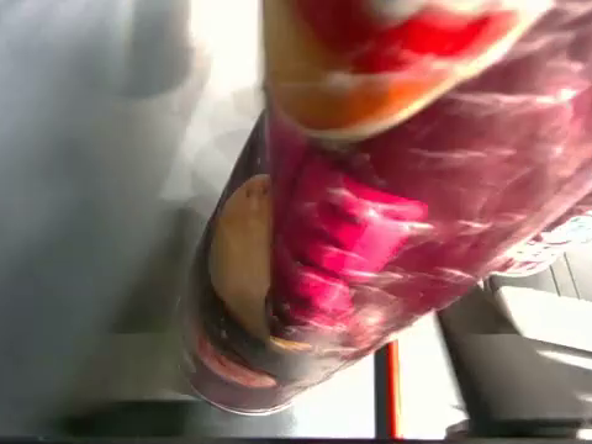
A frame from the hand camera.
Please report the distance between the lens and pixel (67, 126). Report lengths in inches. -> 9.0 in
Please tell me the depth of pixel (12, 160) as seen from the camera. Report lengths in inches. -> 8.1 in
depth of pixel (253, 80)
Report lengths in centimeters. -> 29.7 cm
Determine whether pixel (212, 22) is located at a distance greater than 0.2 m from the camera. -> Yep
